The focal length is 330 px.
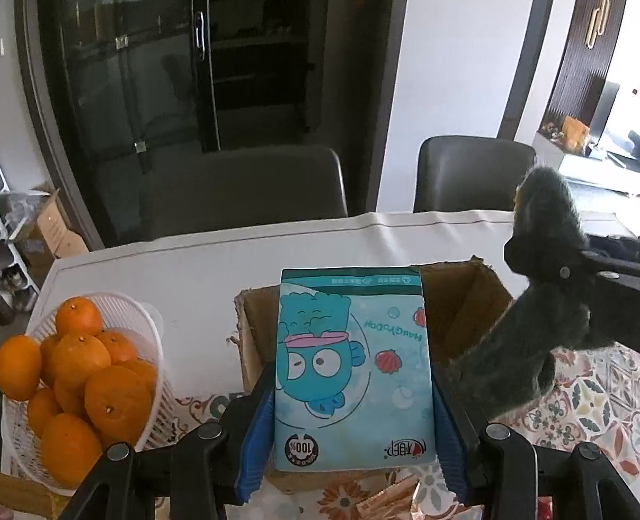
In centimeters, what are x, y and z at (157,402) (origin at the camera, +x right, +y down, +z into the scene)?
(-15.7, 12.9, 25.8)

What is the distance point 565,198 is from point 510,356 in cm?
8.4

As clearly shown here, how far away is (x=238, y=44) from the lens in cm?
140.1

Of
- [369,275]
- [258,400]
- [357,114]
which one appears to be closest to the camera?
[258,400]

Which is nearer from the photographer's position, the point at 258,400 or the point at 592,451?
the point at 592,451

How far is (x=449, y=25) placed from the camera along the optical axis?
38.52 inches

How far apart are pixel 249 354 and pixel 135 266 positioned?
0.36 metres

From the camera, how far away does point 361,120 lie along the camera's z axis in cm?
149.2

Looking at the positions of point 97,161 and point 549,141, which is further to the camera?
point 549,141

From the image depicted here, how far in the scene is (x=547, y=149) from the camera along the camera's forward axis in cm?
205.3

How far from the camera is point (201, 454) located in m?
0.07

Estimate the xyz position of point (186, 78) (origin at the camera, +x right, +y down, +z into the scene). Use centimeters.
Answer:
(-55.2, -73.6, 109.1)

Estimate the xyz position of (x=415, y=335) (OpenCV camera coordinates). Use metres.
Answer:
(0.031, 0.025, 0.101)

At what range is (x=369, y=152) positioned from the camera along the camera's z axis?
144.2cm

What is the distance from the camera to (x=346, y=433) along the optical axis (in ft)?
0.28

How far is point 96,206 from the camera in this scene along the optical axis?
4.518ft

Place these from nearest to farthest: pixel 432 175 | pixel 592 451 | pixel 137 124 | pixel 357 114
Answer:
1. pixel 592 451
2. pixel 432 175
3. pixel 137 124
4. pixel 357 114

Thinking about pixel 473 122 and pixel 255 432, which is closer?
pixel 255 432

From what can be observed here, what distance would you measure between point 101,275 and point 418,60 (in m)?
1.28

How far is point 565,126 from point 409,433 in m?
2.90

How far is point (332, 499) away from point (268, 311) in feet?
0.65

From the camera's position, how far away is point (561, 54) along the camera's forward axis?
5.415 feet

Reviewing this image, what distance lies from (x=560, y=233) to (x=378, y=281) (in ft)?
0.28
